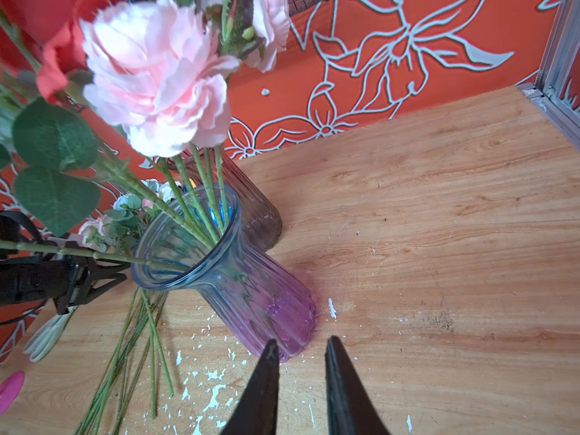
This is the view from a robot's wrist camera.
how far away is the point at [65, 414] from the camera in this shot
It's about 421 millimetres away.
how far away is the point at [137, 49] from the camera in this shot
It's about 110 millimetres away.
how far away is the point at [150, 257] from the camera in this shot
It's about 218 millimetres away.
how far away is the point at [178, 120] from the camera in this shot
It's about 120 millimetres away.
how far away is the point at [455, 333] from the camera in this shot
It's about 273 millimetres away.
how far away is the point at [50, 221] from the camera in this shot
It's about 123 millimetres away.
